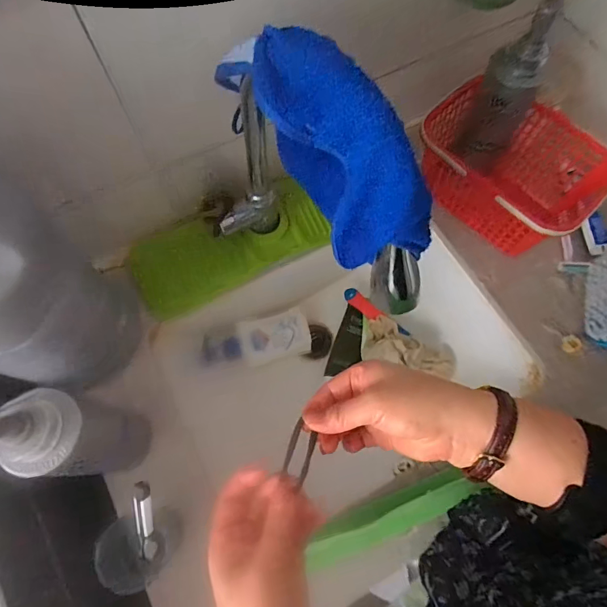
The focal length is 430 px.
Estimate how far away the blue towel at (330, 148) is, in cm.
35.1
